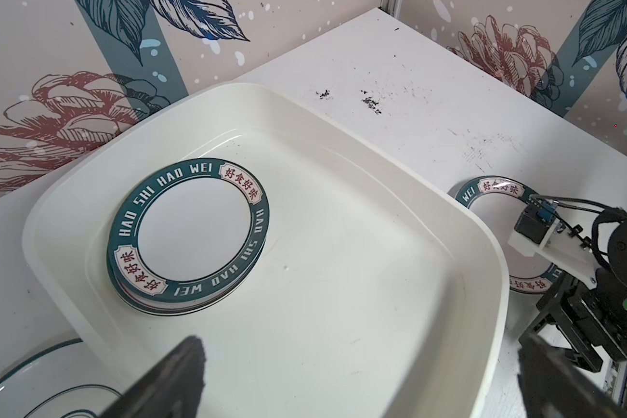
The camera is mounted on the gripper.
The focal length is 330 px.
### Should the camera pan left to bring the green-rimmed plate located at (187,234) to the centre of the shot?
yes

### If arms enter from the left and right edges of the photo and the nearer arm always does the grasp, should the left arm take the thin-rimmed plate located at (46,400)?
yes

